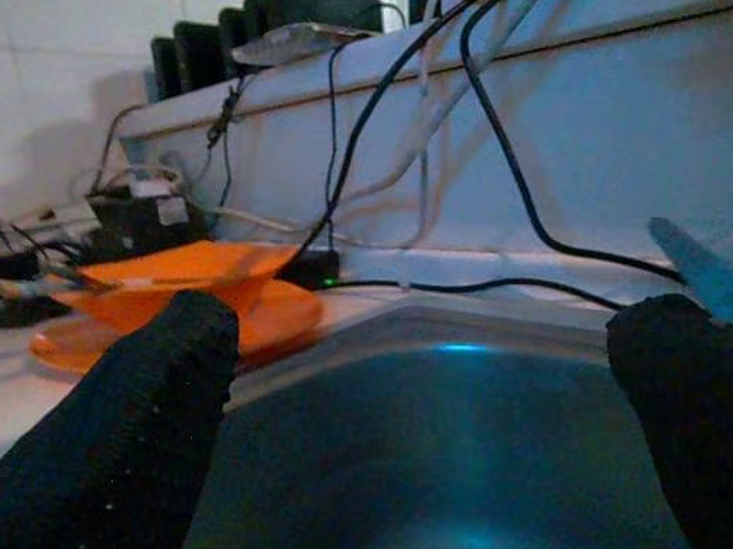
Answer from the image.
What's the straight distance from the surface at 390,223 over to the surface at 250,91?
230 mm
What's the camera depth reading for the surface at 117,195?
785 mm
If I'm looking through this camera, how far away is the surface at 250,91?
637 mm
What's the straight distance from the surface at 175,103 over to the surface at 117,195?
147 mm
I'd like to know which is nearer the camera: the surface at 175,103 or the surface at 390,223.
the surface at 390,223
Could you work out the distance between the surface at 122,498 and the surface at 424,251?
486 mm
